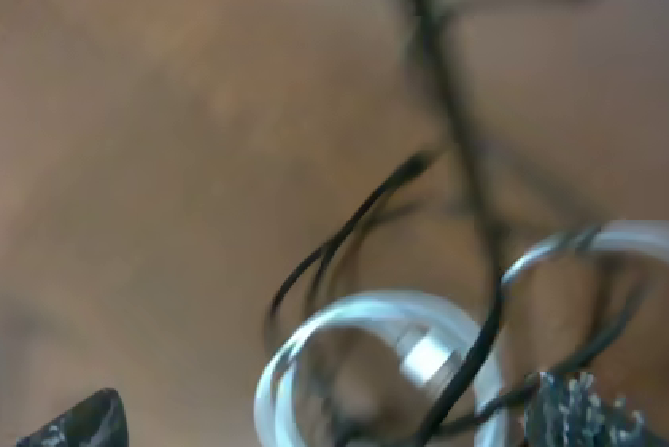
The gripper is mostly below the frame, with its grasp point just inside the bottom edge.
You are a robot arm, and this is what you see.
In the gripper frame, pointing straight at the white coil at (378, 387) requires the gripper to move down.
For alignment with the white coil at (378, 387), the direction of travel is right.
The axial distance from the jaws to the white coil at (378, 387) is 12.9 centimetres.
